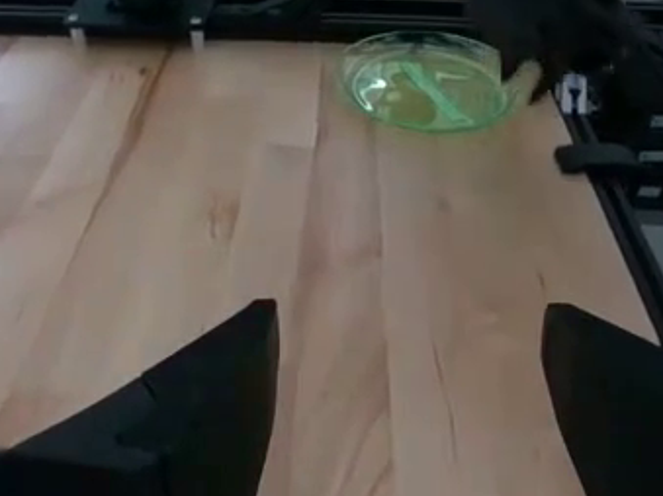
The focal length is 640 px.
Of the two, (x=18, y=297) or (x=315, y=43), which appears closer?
(x=18, y=297)

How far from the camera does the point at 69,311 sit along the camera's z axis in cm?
35.1

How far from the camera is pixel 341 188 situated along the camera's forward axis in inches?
16.90

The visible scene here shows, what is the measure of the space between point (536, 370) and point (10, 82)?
463 mm

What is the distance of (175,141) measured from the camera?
468mm

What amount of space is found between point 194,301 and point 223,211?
7.7cm

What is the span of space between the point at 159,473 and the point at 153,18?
1.877ft

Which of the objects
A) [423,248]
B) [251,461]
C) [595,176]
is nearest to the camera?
[251,461]

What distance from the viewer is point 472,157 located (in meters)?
0.457

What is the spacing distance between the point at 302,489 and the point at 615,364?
0.222 meters

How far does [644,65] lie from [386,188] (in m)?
0.175

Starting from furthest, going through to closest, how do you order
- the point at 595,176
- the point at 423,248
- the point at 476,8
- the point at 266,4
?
1. the point at 266,4
2. the point at 595,176
3. the point at 423,248
4. the point at 476,8

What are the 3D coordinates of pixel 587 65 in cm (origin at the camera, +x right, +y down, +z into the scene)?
(15.2, -10.9, 36.5)

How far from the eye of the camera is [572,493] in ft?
0.905

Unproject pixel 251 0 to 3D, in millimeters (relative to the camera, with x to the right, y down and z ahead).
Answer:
(-76, -236, 599)

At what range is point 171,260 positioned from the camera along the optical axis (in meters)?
0.379

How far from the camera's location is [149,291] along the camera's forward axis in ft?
1.184

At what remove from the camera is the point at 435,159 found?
0.454 metres

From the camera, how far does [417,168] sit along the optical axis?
1.464ft

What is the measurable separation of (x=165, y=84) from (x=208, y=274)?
224 mm

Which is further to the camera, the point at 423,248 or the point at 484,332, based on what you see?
the point at 423,248

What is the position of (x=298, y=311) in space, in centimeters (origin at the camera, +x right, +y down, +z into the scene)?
(-1.8, 3.5, 35.1)

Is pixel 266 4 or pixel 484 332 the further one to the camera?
pixel 266 4
